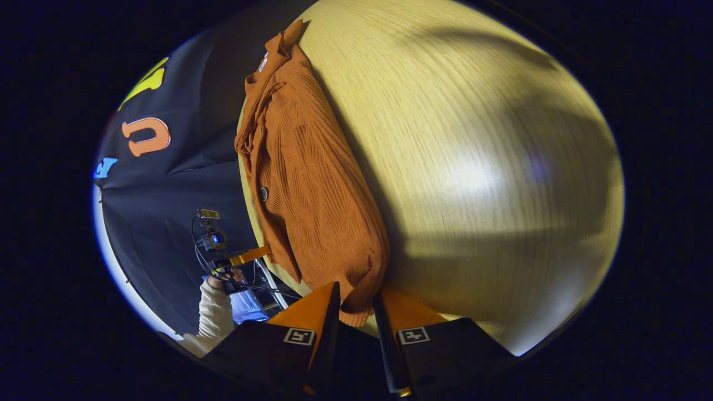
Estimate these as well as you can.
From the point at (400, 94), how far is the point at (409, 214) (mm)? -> Looks like 88 millimetres.
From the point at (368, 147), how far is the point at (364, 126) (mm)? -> Looks like 19 millimetres.
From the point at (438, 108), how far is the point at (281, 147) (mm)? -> Looks like 205 millimetres.
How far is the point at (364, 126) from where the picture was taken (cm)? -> About 12.0 centimetres.
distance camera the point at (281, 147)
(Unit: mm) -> 217 millimetres or so.
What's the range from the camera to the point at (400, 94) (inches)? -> Somewhere near 3.6 inches.
